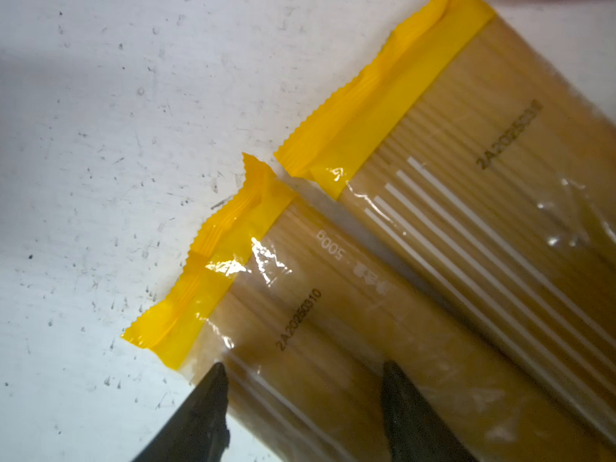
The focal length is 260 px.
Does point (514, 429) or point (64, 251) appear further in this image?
point (64, 251)

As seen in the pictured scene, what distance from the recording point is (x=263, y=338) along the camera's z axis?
0.094 metres

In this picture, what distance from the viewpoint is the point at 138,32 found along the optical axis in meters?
0.127

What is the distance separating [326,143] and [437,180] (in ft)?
0.138

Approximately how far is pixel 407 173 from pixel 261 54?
8.6 cm

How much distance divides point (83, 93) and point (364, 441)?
0.195 metres

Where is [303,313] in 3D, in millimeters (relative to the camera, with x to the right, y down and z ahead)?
(-1, 28, 94)

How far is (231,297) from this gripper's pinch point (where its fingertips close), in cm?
3.7

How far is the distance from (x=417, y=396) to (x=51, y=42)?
0.734ft

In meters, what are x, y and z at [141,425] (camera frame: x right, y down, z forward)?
(-0.083, 0.090, 0.129)

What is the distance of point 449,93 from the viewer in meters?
0.087

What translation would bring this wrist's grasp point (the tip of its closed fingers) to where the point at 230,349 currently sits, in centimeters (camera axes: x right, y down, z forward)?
(-2.6, -0.9, 0.0)

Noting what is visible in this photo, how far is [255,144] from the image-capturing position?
12.1 cm

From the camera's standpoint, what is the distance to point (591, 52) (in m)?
0.105

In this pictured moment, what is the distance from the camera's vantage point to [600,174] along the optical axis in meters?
0.083

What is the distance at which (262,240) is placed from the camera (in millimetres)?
95

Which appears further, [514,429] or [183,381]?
[183,381]

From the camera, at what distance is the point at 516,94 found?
85 mm

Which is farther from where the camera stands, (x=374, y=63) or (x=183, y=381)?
(x=183, y=381)

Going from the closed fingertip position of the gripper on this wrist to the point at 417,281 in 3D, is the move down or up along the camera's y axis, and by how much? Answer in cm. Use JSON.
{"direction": "up", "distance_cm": 3.1}

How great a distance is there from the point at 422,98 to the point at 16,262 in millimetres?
209

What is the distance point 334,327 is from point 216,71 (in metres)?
0.120

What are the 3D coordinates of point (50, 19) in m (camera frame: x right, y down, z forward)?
(-0.136, -0.104, 0.133)

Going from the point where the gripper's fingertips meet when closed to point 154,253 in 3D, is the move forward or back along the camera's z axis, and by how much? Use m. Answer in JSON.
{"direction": "forward", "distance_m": 0.032}

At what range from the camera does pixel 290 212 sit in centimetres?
9.7
